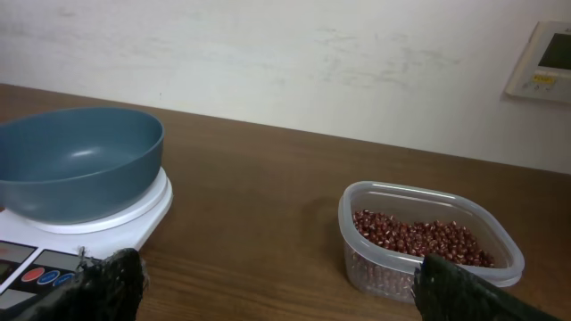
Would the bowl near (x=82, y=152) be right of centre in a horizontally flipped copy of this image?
yes
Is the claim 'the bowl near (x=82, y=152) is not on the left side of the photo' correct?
no
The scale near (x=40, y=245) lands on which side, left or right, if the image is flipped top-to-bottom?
left
